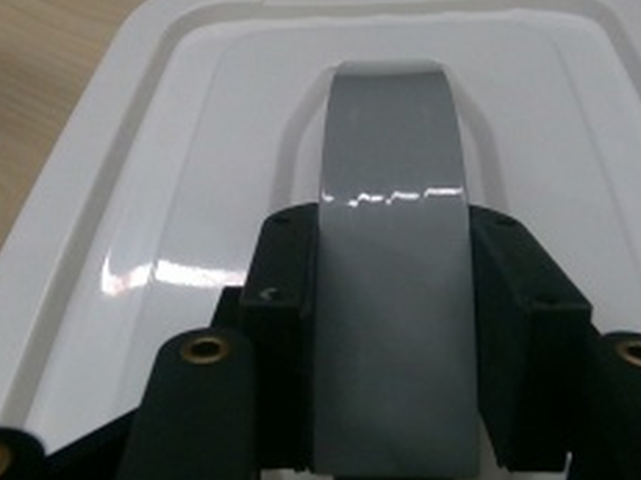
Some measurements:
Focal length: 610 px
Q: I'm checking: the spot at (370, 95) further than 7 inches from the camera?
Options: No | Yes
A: No
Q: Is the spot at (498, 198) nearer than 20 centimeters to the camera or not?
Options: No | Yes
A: Yes
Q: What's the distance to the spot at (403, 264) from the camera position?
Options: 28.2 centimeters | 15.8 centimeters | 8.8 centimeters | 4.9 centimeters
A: 8.8 centimeters
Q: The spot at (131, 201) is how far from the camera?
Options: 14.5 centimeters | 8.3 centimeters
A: 14.5 centimeters
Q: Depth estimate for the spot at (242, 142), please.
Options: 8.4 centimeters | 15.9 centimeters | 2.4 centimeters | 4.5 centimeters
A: 15.9 centimeters
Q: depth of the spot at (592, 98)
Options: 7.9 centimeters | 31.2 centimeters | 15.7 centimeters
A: 15.7 centimeters
